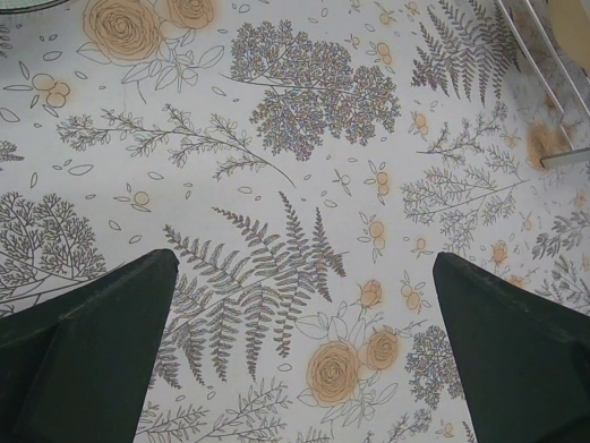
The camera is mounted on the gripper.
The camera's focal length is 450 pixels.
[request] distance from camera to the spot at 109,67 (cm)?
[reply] 23.0
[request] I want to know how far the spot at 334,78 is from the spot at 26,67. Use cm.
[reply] 17.8
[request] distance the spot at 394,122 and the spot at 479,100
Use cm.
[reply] 10.0
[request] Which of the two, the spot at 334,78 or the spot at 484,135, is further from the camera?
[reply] spot at 484,135
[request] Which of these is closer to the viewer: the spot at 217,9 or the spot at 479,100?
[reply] spot at 217,9
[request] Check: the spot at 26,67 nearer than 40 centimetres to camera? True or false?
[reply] true
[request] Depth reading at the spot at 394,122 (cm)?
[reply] 32.0
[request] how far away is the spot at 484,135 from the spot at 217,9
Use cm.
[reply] 23.8
